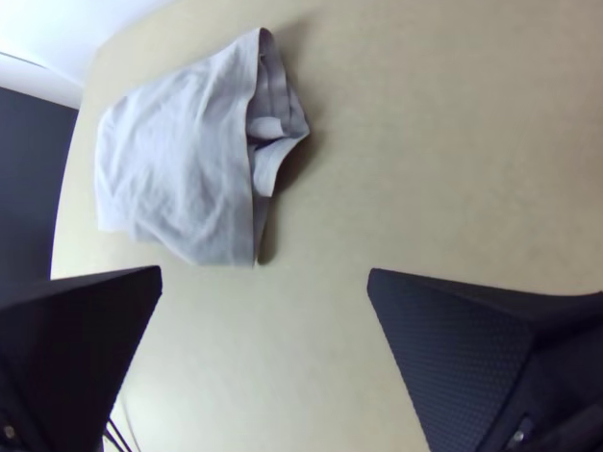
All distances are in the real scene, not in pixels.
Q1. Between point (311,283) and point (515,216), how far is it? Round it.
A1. 15 cm.

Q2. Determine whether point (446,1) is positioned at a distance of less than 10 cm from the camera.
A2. No.

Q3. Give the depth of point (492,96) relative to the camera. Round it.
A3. 18 cm.

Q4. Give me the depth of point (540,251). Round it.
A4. 16 cm.

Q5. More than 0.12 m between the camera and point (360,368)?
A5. Yes.

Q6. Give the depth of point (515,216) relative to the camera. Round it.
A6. 18 cm.

